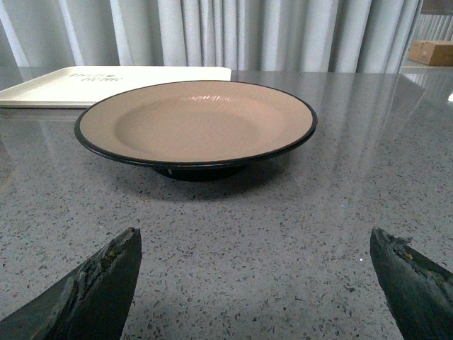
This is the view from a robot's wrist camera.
Along where the gripper points, the separation between its tips and the beige plate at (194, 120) is 25 cm.
The lateral correction needed for the beige plate is to the left.
